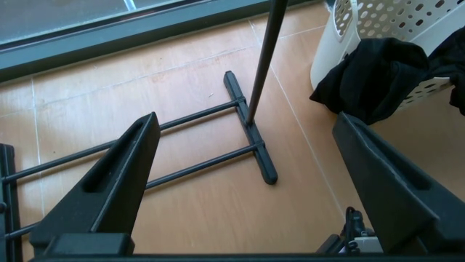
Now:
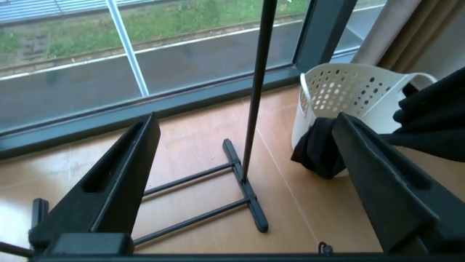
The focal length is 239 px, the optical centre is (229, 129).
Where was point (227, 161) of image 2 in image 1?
[229, 99]
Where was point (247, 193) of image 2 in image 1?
[253, 139]
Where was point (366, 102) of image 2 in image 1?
[419, 22]
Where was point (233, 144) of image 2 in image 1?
[237, 78]
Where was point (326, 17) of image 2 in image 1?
out of view
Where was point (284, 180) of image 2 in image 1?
[298, 123]
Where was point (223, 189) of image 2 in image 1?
[224, 134]
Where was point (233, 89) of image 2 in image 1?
[238, 8]
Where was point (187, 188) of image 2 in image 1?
[180, 131]
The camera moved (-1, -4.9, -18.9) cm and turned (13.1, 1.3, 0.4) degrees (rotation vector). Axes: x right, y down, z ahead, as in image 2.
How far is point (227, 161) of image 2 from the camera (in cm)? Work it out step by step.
Match in image 1: (229, 99)
Lens distortion: small
Without the rotation = (229, 99) rotated by (-13.1, -1.3, -0.4) degrees = (224, 154)
Shift in y = 154 − 161 = -7 px, too small to triangulate
Depth by eye ≈ 97.5 cm
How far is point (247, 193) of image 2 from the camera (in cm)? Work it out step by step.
Match in image 1: (253, 139)
Lens distortion: small
Without the rotation = (253, 139) rotated by (-13.1, -1.3, -0.4) degrees = (249, 195)
Shift in x = 249 − 247 = 2 px, too small to triangulate
Depth by eye ≈ 89.4 cm
